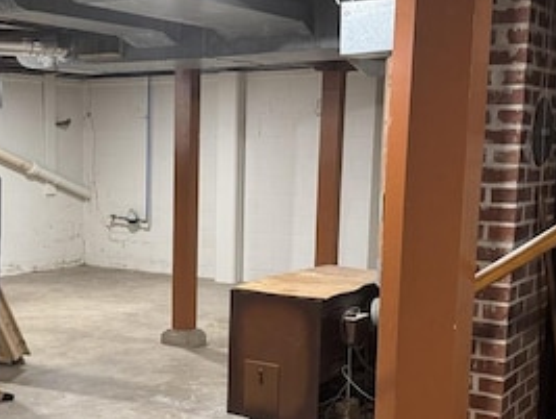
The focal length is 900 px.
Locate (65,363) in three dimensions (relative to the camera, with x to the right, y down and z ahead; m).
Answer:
(-1.42, 1.04, 5.87)

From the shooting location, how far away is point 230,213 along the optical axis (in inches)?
359

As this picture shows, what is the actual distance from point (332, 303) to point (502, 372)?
755 mm

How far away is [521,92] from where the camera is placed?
11.1 ft

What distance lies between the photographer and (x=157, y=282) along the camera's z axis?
9278 millimetres

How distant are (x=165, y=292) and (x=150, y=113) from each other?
7.17 feet

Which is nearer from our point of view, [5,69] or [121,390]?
[121,390]

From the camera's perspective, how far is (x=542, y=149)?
3.68 m

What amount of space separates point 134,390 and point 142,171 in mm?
4928

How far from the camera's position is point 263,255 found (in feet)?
30.2

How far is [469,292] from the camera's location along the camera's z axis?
223cm

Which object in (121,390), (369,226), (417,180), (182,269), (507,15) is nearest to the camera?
(417,180)

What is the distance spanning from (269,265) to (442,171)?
7060 mm

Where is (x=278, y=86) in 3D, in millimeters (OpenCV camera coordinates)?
(-22, -1196, 9042)

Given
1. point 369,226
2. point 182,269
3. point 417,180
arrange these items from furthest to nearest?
1. point 369,226
2. point 182,269
3. point 417,180

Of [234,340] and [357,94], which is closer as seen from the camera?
[234,340]

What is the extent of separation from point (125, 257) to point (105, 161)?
1.12m

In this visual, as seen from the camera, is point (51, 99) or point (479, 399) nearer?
point (479, 399)

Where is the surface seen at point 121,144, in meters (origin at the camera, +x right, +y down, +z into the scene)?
(-1.75, -0.73, 10.02)

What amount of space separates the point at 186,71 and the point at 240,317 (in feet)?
9.86

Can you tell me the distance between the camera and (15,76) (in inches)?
368

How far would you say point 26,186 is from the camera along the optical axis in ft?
31.2

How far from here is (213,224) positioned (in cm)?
939
